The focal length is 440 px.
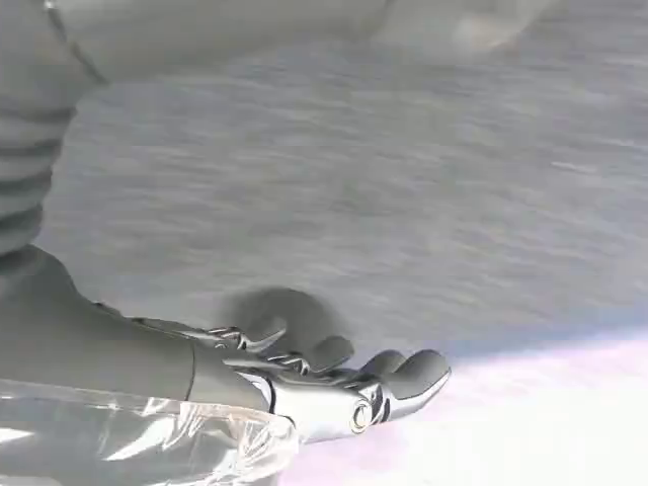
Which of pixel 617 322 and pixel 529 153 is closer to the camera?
pixel 529 153

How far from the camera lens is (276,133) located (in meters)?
0.751

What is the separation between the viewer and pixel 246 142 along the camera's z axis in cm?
75.9

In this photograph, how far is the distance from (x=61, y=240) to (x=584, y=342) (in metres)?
1.205

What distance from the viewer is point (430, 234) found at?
34.57 inches

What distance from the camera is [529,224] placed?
86.8 cm

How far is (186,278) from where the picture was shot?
3.042ft

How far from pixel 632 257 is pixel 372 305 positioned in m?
0.567

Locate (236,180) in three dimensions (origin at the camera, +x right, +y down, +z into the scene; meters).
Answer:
(-0.159, -0.113, 0.801)

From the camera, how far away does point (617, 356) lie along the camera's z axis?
3.589 feet

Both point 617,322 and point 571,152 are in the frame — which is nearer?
point 571,152

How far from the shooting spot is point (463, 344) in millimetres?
1063

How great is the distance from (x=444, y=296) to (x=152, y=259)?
630 mm

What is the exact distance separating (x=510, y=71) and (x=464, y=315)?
544 mm

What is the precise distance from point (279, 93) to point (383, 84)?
0.551ft

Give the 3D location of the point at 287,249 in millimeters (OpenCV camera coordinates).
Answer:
(-74, 14, 892)

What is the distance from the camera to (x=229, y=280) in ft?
3.062

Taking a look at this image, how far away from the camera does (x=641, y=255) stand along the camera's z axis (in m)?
0.911

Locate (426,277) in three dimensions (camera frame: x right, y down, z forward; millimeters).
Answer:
(223, 76, 943)

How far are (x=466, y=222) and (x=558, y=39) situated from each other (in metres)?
0.347

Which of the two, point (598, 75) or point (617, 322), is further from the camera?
point (617, 322)
